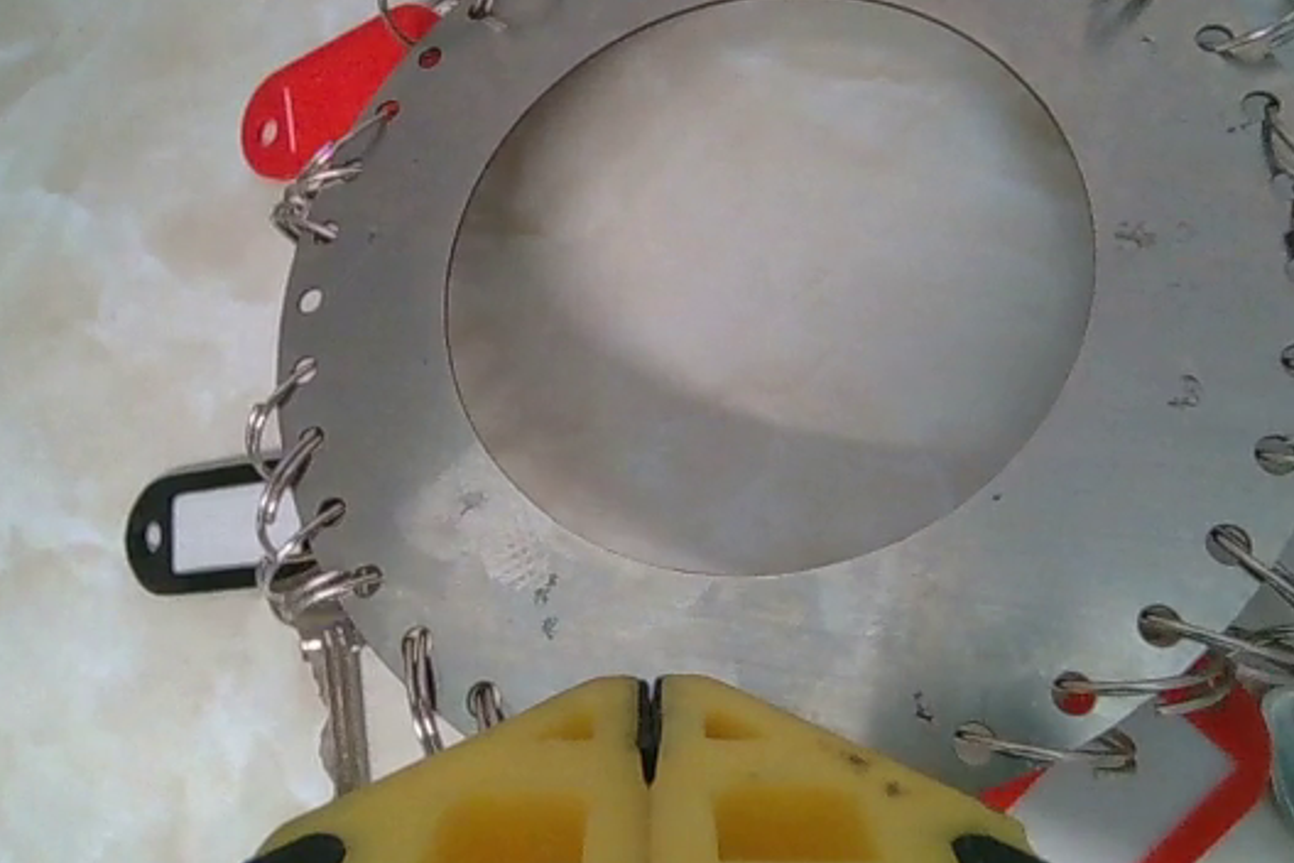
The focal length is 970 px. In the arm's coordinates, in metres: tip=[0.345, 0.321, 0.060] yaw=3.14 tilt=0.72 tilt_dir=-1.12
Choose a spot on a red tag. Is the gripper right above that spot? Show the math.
Red tag: pixel (317, 96)
Spot straight below the gripper: (732, 690)
Gap right in the image ~ -0.080 m
Gap up in the image ~ 0.098 m
Image right, in the arm's axes = (cos(yaw), sin(yaw)) = (cos(3.14), sin(3.14)) = (-1.000, 0.002)
Image up, in the arm's axes = (-sin(yaw), cos(yaw)) = (-0.002, -1.000)
Move = gap right * image right + gap up * image up = -0.080 * (-1.000, 0.002) + 0.098 * (-0.002, -1.000) = (0.080, -0.098) m
New position = tip + move = (0.345, 0.321) + (0.080, -0.098) = (0.425, 0.223) m
Length of the move = sqrt(0.080**2 + (-0.098)**2) = 0.127 m
Lined up (within 0.02 m)? 0.127 >= 0.02, so no
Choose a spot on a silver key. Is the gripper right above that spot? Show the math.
Silver key: pixel (329, 638)
Spot straight below the gripper: (732, 690)
Gap right in the image ~ -0.075 m
Gap up in the image ~ 0.002 m
Image right, in the arm's axes = (cos(yaw), sin(yaw)) = (cos(3.14), sin(3.14)) = (-1.000, 0.002)
Image up, in the arm's axes = (-sin(yaw), cos(yaw)) = (-0.002, -1.000)
Move = gap right * image right + gap up * image up = -0.075 * (-1.000, 0.002) + 0.002 * (-0.002, -1.000) = (0.075, -0.002) m
New position = tip + move = (0.345, 0.321) + (0.075, -0.002) = (0.420, 0.319) m
Length of the move = sqrt(0.075**2 + (-0.002)**2) = 0.075 m
Lined up (within 0.02 m)? 0.075 >= 0.02, so no
